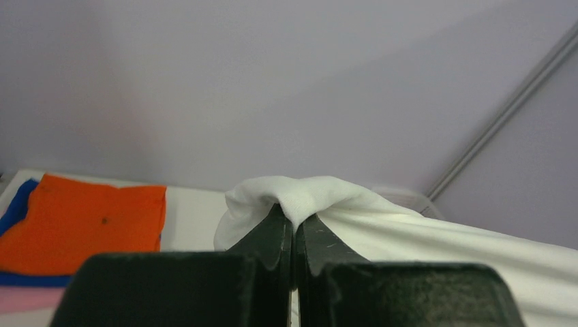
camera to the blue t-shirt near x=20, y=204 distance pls About 49 cm from the camera.
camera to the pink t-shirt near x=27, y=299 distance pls About 44 cm from the camera.
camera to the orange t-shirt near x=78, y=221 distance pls About 50 cm from the camera.
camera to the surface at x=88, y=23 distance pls About 50 cm from the camera.
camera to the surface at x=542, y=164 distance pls About 78 cm from the camera.
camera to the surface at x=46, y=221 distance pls About 47 cm from the camera.
